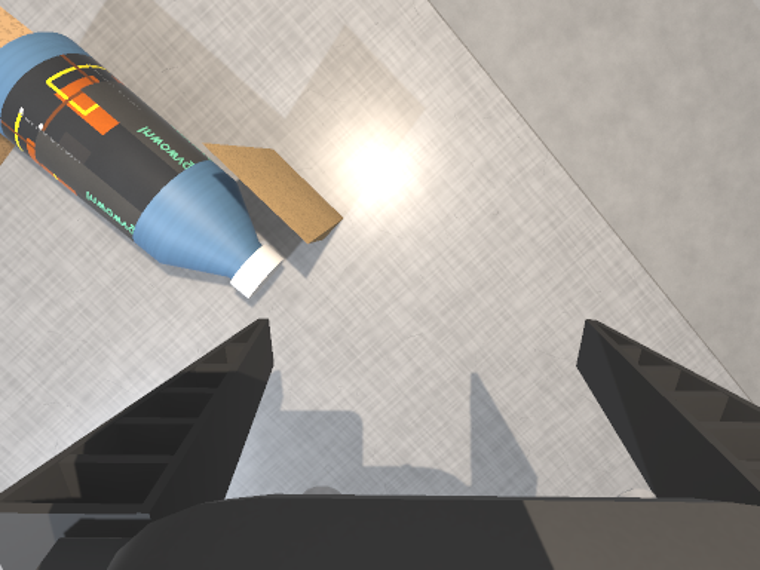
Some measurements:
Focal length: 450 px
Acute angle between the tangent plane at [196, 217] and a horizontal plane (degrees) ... 32°
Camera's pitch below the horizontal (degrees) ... 82°
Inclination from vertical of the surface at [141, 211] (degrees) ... 74°
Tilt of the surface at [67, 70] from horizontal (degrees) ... 42°
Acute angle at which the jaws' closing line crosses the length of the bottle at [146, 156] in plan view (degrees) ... 41°
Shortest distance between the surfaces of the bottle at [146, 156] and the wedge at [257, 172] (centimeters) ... 0.8 centimeters
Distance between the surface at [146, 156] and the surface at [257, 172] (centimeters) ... 5.5 centimeters
